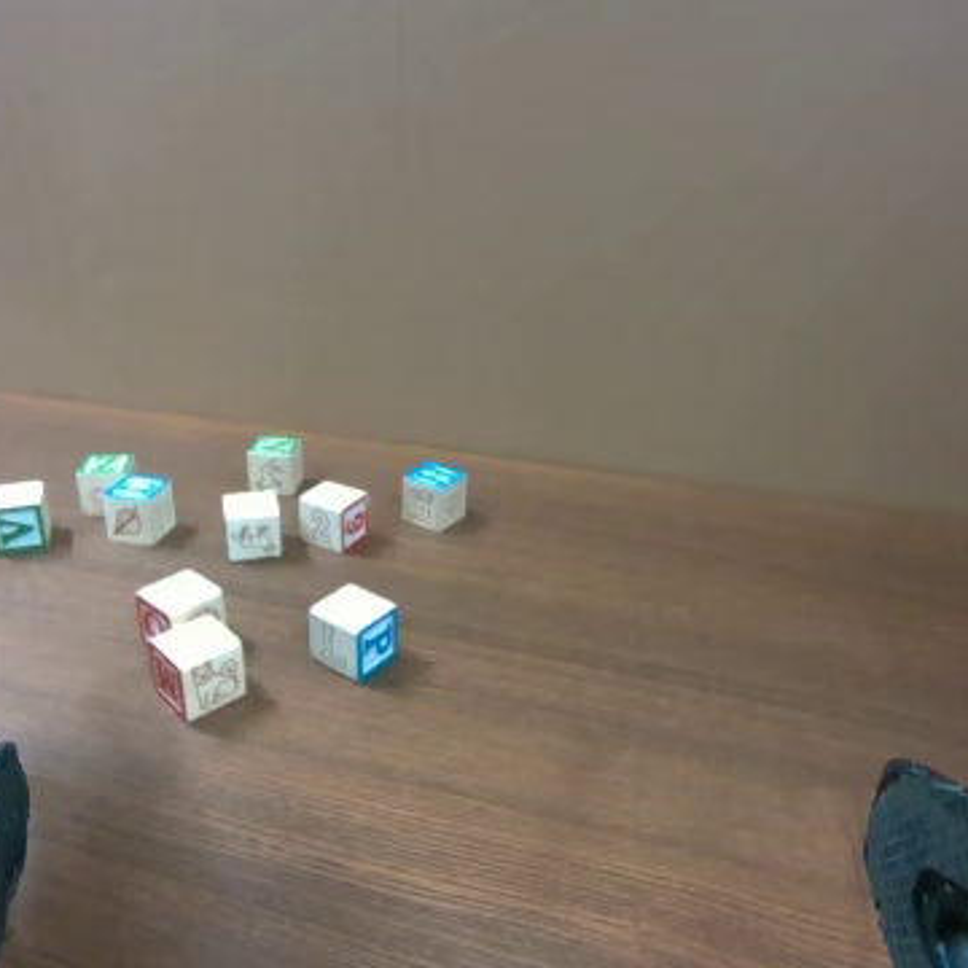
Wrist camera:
**Question:** Sweeping the pale cube at (x=197, y=649) farther from the blue-faced cube at (x=353, y=617): fingers go on which side of the pale cube at (x=197, y=649), right or left, in the camera view?
**Answer:** right

**Question:** The arm sets a ruler down so it separates the pale cube at (x=197, y=649) from the blue-faced cube at (x=353, y=617). Which side of the ruler is the blue-faced cube at (x=353, y=617) on in the image, right or left?
**Answer:** right

